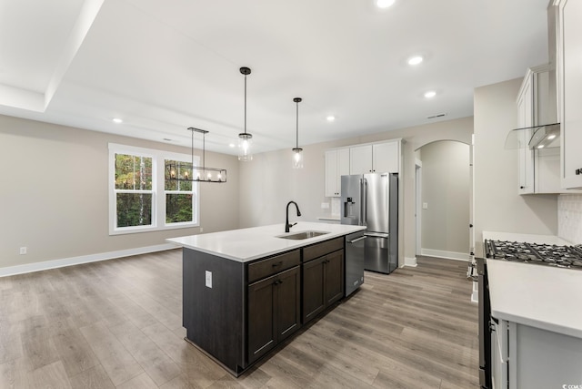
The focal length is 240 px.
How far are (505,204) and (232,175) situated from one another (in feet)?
21.6

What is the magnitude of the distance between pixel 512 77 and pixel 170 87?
4046 mm

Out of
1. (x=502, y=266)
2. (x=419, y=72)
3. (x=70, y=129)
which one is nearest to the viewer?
(x=502, y=266)

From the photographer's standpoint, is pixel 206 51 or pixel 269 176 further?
pixel 269 176

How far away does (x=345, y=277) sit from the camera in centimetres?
312

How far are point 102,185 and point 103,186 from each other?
25 millimetres

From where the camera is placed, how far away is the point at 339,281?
119 inches

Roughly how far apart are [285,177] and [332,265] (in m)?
4.13

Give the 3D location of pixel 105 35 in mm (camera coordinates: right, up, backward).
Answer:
(-1576, 1348, -2055)

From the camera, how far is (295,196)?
6504 mm

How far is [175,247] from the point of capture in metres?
6.37

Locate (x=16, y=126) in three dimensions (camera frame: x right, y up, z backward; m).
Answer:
(-4.71, 1.17, -4.14)

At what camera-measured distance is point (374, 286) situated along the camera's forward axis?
368 cm

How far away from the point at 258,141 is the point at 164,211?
9.67ft

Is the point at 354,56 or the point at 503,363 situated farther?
the point at 354,56

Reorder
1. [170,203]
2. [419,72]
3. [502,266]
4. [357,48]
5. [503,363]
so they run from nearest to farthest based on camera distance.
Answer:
[503,363] → [502,266] → [357,48] → [419,72] → [170,203]

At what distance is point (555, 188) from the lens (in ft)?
6.69

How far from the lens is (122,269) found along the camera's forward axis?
4500 mm

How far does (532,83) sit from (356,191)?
9.23 ft

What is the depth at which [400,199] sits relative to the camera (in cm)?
457

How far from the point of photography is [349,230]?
11.0ft

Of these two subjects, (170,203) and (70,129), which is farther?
(170,203)

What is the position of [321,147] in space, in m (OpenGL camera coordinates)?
(0.75, 1.17, -5.97)
